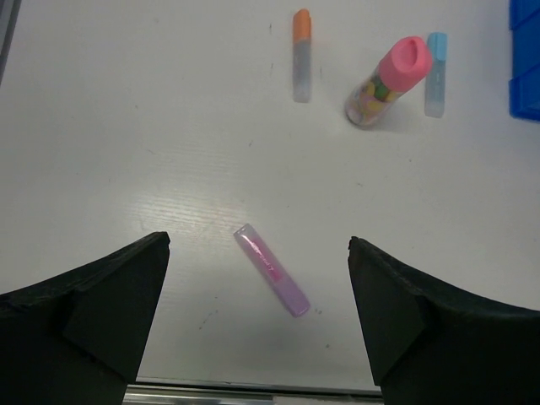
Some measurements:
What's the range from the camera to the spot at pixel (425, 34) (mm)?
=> 455
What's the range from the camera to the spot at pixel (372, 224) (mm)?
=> 404
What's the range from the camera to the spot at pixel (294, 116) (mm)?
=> 411
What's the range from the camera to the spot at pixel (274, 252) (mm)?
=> 384
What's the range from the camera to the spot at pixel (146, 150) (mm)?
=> 381
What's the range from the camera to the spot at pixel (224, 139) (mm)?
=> 395
